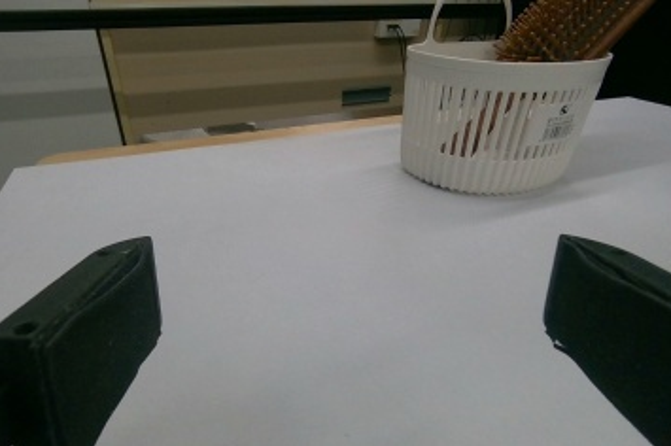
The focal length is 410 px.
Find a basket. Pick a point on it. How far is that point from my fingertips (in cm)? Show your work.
Where the fingertips would meet: at (341, 253), depth ≈ 11.4 cm
Basket: at (494, 112), depth ≈ 29.2 cm
Ahead = object depth − fingertip depth = 29.2 − 11.4 = 17.8 cm
Right of the fingertips ≈ 12.4 cm
Down from the fingertips ≈ -8.9 cm
Straight-line distance = √(ahead² + right² + down²) = √(17.8² + 12.4² + (-8.9)²) = 23.4 cm
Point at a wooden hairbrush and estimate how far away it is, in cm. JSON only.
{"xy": [564, 31], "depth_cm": 32.5}
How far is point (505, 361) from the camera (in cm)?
18.5
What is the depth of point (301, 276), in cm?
23.9
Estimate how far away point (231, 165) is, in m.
0.384
